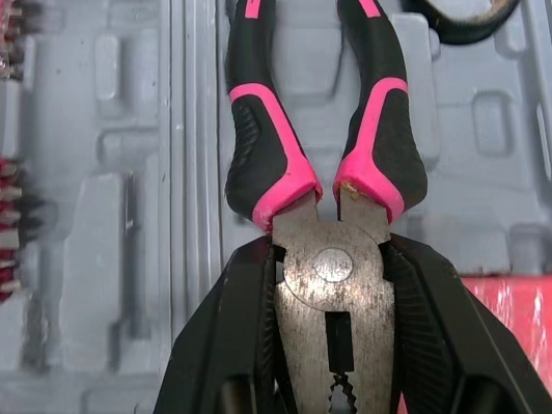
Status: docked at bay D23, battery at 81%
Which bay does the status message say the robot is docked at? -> Bay D23
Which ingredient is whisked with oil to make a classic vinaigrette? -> Vinegar
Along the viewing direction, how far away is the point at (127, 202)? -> 12.3 cm
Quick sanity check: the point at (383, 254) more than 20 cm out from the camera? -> No
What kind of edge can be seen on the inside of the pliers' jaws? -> Jagged, toothed edge
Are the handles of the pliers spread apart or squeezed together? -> The handles are spread apart.
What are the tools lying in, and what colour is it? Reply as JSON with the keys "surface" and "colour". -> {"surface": "moulded plastic tool case", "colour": "grey"}
